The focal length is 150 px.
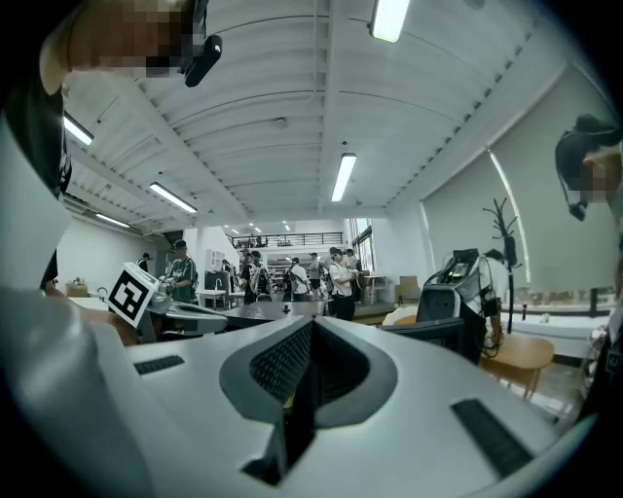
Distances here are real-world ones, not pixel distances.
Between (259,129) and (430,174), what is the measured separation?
2.735 meters

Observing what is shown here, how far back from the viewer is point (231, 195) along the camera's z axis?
8.809ft

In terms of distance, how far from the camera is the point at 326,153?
1.810 m

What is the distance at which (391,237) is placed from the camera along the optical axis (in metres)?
3.566

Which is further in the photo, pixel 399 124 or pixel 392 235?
pixel 392 235

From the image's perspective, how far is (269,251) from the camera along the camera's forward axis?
4.126 meters

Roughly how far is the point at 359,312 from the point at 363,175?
8.974 ft

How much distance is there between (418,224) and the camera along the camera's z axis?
261.3 cm

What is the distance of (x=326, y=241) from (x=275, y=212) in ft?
5.400

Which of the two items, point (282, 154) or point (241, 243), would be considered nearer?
point (282, 154)

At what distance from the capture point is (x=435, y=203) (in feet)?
7.322

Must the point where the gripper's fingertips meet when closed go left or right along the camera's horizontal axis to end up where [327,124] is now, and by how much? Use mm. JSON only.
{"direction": "right", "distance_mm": 148}

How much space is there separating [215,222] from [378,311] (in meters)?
4.526

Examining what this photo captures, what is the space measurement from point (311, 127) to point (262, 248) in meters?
3.404

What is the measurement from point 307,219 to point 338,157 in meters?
1.836

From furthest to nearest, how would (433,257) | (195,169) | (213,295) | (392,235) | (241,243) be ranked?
(241,243) → (392,235) → (213,295) → (433,257) → (195,169)

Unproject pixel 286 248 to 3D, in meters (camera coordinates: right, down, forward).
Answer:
(-0.802, 0.100, 4.147)

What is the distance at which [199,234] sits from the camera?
342.2 cm

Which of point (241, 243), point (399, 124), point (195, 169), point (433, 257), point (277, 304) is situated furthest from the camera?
point (241, 243)

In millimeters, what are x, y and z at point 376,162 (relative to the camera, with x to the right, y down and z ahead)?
(989, -1325, 2096)

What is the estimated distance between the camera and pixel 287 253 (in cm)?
413.1

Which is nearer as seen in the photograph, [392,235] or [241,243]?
[392,235]

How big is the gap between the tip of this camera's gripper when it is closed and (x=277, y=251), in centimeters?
415.7

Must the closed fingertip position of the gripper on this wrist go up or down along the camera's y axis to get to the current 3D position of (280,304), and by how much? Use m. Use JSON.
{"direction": "down", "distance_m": 0.226}

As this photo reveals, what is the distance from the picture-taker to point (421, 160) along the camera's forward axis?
6.350ft

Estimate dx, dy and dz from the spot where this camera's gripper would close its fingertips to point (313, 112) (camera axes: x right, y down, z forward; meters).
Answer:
(-0.003, -1.475, 1.155)

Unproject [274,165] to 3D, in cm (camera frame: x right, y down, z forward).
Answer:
(-63.1, -122.8, 207.8)
